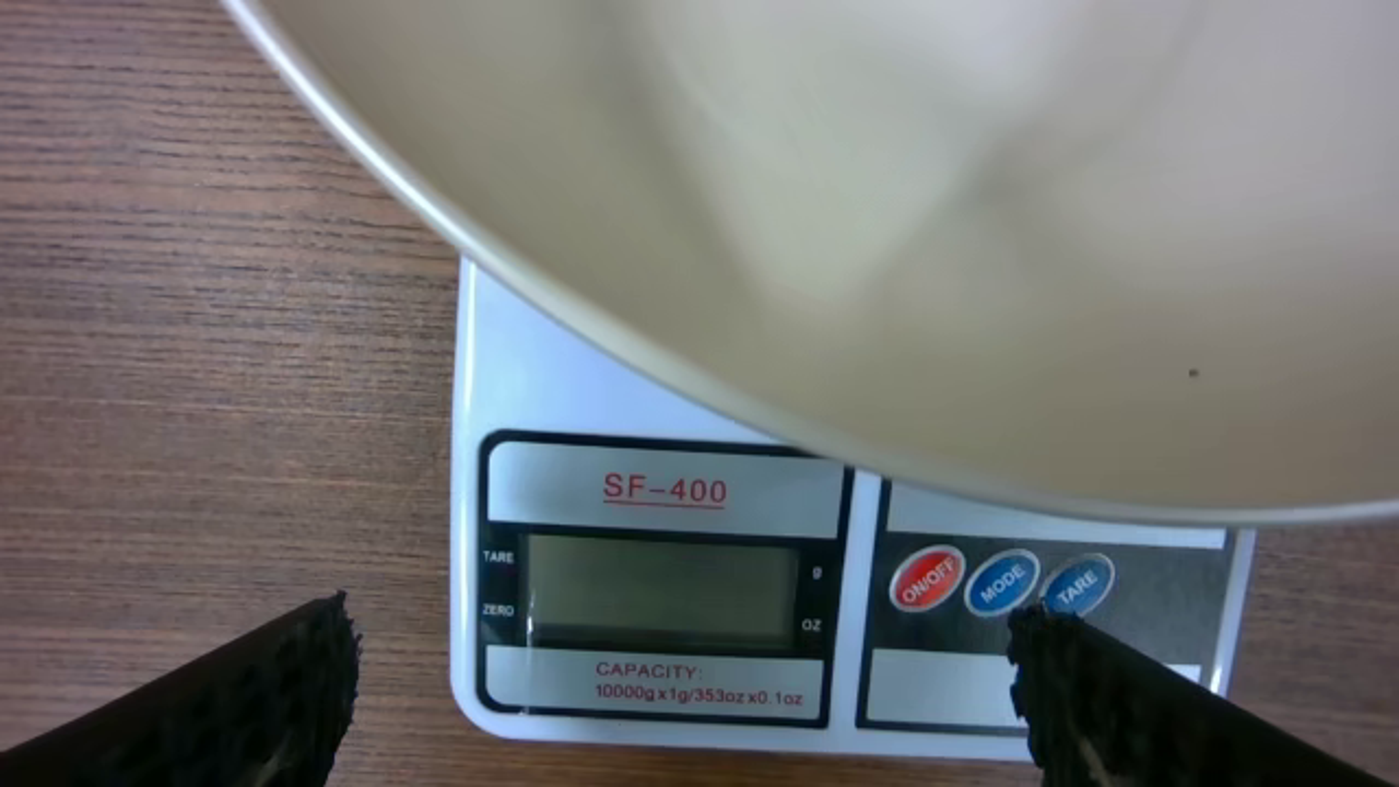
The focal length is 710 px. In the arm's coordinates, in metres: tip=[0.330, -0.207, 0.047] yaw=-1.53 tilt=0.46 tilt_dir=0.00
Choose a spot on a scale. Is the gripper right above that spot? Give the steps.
Scale: pixel (726, 597)
Going straight down, the gripper lands at: (691, 577)
Error right in the picture ≈ 0.007 m
Error up in the picture ≈ -0.004 m
Picture right, in the arm's axes = (cos(yaw), sin(yaw)) = (cos(-1.53), sin(-1.53)) = (0.041, -0.999)
Picture up, in the arm's axes = (-sin(yaw), cos(yaw)) = (0.999, 0.041)
Move = error right * picture right + error up * picture up = 0.007 * (0.041, -0.999) + (-0.004) * (0.999, 0.041) = (-0.004, -0.007) m
New position = tip + move = (0.330, -0.207) + (-0.004, -0.007) = (0.326, -0.214) m
Length of the move = sqrt((-0.004)^2 + (-0.007)^2) = 0.008 m
Lined up (within 0.02 m)? 0.008 < 0.02, so yes
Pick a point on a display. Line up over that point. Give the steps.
Display: pixel (624, 591)
Going straight down, the gripper lands at: (691, 577)
Error right in the picture ≈ -0.012 m
Error up in the picture ≈ -0.003 m
Picture right, in the arm's axes = (cos(yaw), sin(yaw)) = (cos(-1.53), sin(-1.53)) = (0.041, -0.999)
Picture up, in the arm's axes = (-sin(yaw), cos(yaw)) = (0.999, 0.041)
Move = error right * picture right + error up * picture up = -0.012 * (0.041, -0.999) + (-0.003) * (0.999, 0.041) = (-0.003, 0.012) m
New position = tip + move = (0.330, -0.207) + (-0.003, 0.012) = (0.327, -0.195) m
Length of the move = sqrt((-0.003)^2 + 0.012^2) = 0.012 m
Lined up before moving (within 0.02 m)? 0.012 < 0.02, so yes
